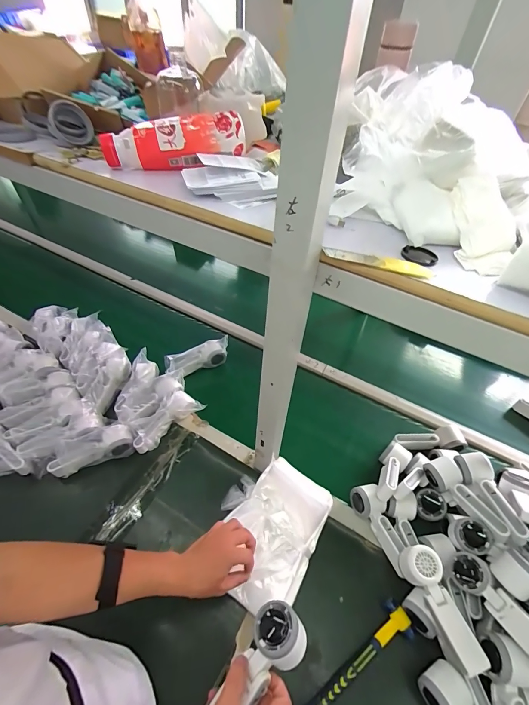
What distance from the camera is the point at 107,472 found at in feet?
2.408

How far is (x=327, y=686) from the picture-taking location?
1.624 ft

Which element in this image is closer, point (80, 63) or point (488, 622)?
point (488, 622)

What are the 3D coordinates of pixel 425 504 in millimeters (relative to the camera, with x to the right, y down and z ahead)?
(332, 314, 659)

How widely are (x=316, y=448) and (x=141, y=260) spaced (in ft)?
4.493

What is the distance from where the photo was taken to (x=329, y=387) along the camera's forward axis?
90.0 centimetres

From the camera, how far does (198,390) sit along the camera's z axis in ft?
3.344

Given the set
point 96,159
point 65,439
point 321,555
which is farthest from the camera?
point 65,439

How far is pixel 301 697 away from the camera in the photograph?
0.488 meters

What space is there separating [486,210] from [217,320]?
795 mm

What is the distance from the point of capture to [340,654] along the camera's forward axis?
0.526 m

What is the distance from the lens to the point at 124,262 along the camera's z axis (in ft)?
5.501

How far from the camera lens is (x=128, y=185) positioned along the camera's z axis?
432 mm

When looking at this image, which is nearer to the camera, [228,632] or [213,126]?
[213,126]

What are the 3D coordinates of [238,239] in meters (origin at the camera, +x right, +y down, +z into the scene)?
(-0.032, -0.137, 0.388)

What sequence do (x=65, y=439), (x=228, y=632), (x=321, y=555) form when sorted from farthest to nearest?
(x=65, y=439) > (x=321, y=555) > (x=228, y=632)

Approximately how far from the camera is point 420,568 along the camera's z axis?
53.9 cm

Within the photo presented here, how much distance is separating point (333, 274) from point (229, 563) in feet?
1.454

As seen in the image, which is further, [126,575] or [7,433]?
[7,433]

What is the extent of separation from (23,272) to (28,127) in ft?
3.139

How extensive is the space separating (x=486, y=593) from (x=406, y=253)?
1.866 ft

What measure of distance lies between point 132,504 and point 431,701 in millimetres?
596

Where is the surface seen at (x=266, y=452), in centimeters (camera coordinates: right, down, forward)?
(0.5, 20.2, 64.3)
